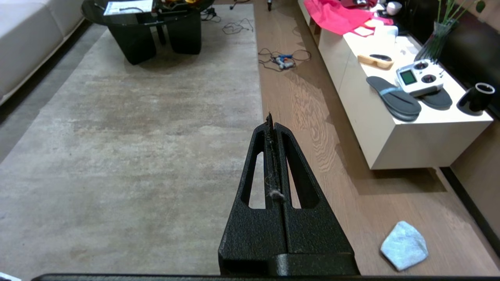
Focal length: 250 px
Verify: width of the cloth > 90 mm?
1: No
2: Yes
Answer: 2: Yes
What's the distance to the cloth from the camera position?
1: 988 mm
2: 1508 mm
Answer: 1: 988 mm
